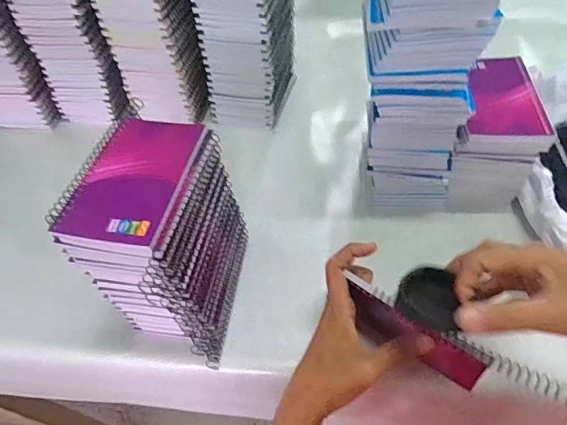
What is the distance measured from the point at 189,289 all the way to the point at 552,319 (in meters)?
0.259

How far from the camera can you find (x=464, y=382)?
38.1 cm

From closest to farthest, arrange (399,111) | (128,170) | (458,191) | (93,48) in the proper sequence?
(128,170)
(399,111)
(458,191)
(93,48)

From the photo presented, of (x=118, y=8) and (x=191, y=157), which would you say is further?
(x=118, y=8)

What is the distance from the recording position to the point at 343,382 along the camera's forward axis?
34.2cm

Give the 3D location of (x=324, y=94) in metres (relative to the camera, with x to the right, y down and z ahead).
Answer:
(0.061, -0.177, 0.664)

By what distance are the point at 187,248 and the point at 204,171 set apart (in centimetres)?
6.7

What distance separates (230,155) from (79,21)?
0.778 ft

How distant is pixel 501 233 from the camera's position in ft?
1.601

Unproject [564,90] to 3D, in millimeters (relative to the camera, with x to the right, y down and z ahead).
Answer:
(357, -155, 565)

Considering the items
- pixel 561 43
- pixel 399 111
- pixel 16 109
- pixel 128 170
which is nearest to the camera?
pixel 128 170

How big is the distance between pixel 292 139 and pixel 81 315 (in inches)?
13.59

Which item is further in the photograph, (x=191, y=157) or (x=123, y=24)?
(x=123, y=24)

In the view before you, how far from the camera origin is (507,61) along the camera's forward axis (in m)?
0.492

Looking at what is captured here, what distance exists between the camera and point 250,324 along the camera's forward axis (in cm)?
44.6

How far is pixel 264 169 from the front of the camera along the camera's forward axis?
583 millimetres

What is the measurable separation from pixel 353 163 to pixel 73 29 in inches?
14.92

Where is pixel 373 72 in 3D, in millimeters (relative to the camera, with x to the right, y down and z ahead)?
(78, -122, 385)

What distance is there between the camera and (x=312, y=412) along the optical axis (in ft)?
1.123

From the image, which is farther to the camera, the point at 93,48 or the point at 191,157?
the point at 93,48

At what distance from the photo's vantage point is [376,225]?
516 mm

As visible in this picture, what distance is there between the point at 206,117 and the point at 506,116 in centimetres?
38.1

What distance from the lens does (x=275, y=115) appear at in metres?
0.621
